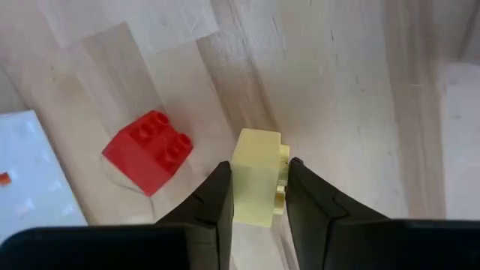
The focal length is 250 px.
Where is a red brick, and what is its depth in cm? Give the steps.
Position in the image: (147, 152)
Edge pixels: (125, 126), (174, 172)
Span in the image = √((174 - 125)² + (172 - 126)²) = 67 px
Physical span ≈ 3.1 cm
Depth = focal length · physical span / span in the image = 250 · 3.1 / 67 = 11.6 cm
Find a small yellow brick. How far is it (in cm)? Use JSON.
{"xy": [255, 176], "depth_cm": 9.9}
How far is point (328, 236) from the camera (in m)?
0.061
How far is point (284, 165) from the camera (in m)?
0.104
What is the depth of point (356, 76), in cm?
11.3
